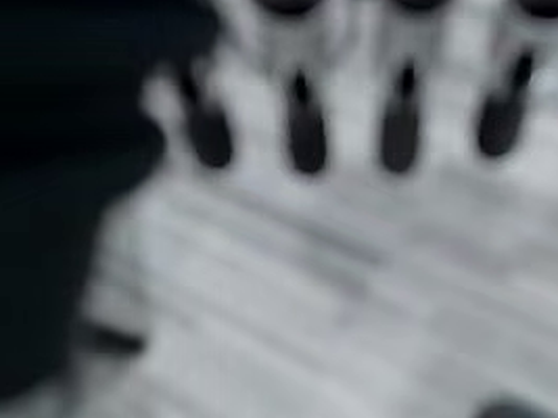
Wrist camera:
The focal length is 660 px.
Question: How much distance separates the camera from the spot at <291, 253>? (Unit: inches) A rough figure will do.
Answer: 28 inches

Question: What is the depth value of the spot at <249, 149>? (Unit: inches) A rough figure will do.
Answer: 32 inches

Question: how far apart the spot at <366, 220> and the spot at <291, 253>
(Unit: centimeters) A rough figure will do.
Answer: 9 centimeters

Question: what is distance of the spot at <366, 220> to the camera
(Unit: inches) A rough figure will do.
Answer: 28 inches

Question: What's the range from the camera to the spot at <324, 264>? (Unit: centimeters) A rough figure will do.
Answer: 70 centimeters

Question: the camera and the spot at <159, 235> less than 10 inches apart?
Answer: no

